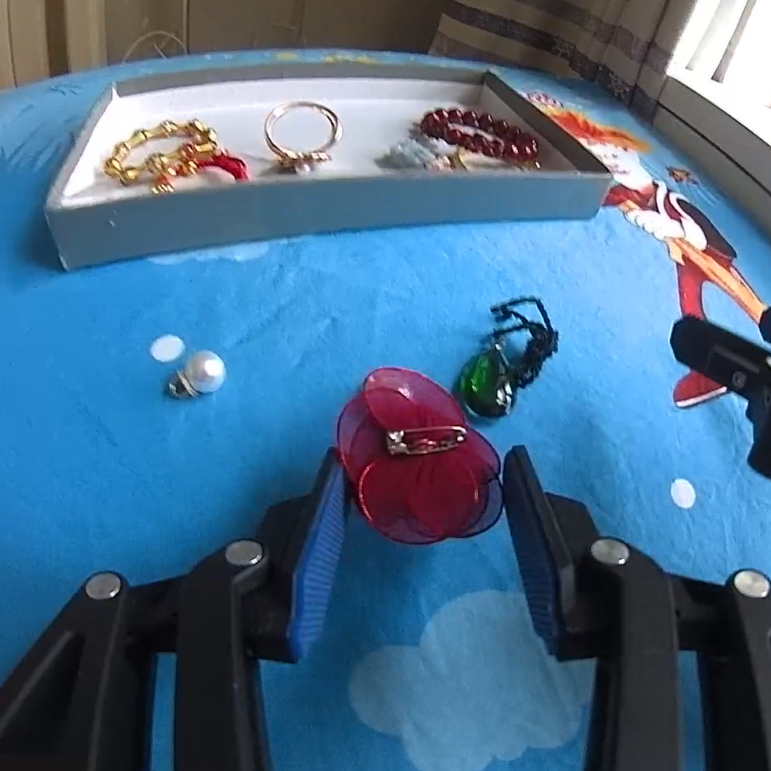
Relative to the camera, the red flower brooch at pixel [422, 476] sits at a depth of 11.5 centimetres.
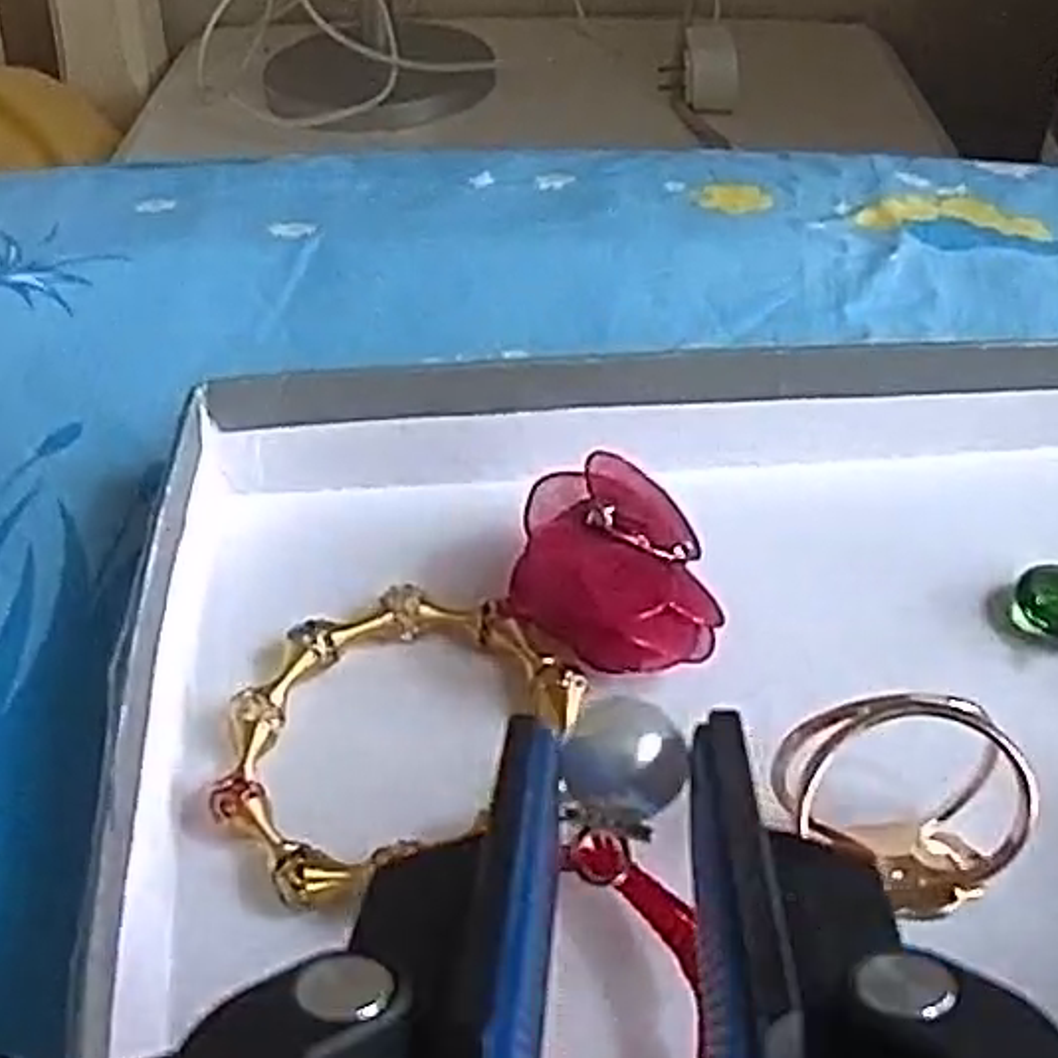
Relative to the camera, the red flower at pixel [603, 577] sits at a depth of 21.6 centimetres.
